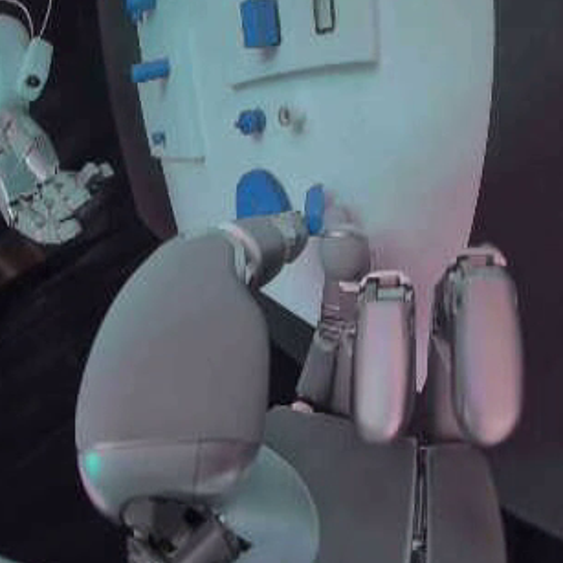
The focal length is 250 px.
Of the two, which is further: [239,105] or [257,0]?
[239,105]

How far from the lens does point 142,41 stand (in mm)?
250

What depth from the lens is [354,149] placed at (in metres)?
0.126

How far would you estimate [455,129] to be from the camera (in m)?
0.084

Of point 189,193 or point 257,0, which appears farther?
point 189,193

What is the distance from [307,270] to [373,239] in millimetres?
67

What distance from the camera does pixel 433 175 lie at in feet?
0.332

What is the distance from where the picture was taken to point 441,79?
77 millimetres

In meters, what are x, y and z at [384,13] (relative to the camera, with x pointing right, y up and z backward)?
(0.045, 0.093, -0.078)

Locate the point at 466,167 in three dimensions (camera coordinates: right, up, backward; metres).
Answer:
(0.083, 0.040, -0.088)

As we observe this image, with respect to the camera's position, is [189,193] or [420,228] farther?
[189,193]

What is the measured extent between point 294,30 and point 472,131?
0.324 feet

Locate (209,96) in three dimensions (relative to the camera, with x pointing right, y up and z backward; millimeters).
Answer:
(-65, 132, -194)

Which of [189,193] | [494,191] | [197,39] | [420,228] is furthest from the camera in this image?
[189,193]

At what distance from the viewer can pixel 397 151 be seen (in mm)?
109

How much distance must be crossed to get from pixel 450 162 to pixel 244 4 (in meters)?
0.122

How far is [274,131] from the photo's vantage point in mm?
162

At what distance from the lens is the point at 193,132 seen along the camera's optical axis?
22.9 centimetres

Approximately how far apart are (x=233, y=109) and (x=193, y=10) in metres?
0.087

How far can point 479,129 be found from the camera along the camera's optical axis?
76 millimetres

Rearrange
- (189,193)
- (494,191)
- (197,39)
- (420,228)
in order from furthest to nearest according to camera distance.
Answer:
1. (189,193)
2. (197,39)
3. (420,228)
4. (494,191)

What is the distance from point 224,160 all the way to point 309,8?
0.145 meters

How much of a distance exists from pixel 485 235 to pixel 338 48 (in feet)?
0.331
